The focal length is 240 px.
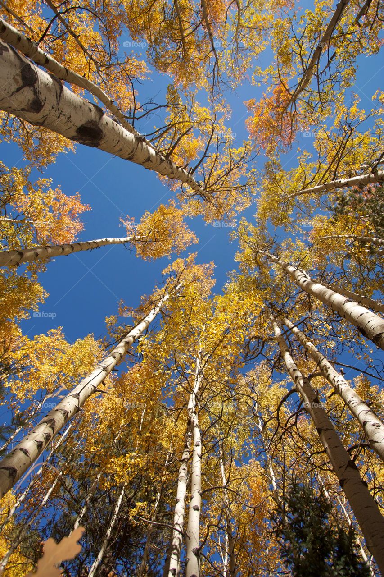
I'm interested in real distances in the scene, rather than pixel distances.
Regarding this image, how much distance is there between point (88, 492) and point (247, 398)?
21.7ft

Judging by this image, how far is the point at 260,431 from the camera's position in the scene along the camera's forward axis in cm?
646

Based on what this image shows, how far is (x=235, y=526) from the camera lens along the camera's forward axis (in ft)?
28.3

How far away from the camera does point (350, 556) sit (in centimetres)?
329

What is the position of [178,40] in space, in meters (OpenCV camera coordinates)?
(-0.30, -5.63, 5.56)

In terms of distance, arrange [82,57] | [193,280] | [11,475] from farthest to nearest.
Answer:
[193,280] → [82,57] → [11,475]

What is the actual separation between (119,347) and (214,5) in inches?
332

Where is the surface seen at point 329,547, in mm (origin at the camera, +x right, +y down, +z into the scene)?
(1954, 3663, 3467)

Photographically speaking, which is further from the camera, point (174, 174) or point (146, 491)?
point (146, 491)

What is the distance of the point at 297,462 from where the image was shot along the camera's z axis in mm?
4305

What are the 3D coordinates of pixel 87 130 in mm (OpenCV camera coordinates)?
(-1017, -1534, 2369)

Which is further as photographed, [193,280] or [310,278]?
[193,280]

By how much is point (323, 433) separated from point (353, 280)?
776cm

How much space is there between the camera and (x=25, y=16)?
6270 mm

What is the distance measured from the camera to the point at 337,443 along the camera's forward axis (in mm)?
3137

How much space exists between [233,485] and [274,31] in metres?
14.3

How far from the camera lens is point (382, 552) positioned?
7.27 feet

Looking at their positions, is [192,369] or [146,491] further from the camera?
[146,491]

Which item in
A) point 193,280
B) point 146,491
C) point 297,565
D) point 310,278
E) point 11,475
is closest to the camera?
point 11,475

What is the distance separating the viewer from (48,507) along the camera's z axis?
25.2 ft

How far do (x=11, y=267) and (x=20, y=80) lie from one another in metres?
7.65

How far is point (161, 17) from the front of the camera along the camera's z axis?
19.7 feet

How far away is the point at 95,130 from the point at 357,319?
3.62 m
